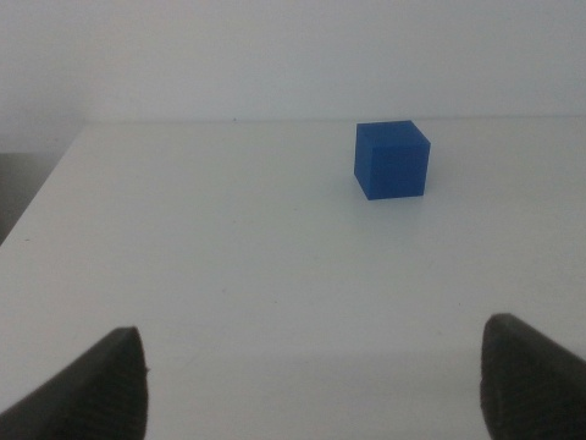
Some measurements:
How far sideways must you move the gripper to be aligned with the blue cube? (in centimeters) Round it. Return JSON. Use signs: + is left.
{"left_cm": -7}

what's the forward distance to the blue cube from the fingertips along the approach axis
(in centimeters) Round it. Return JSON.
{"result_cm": 35}

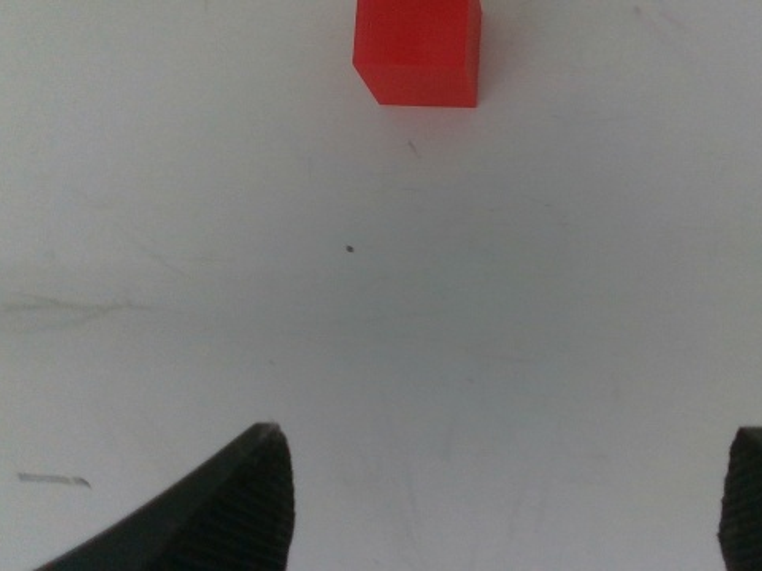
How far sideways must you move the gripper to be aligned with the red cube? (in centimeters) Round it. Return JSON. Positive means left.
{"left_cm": 3}

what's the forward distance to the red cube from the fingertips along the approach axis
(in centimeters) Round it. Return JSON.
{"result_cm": 20}

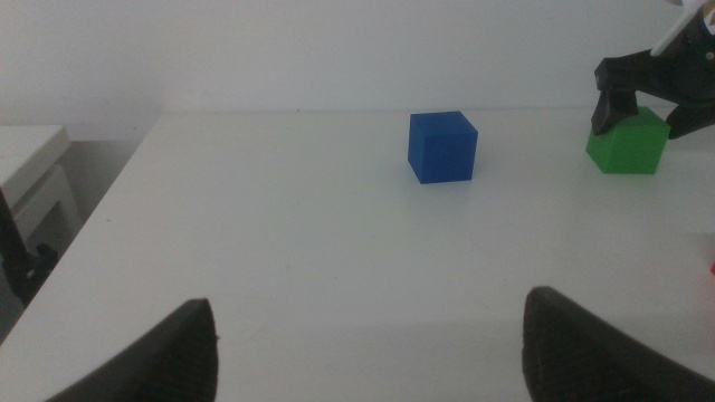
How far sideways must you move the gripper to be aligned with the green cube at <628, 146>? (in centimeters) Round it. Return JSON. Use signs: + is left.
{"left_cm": -25}

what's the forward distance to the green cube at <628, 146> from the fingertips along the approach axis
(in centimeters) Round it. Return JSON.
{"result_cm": 37}

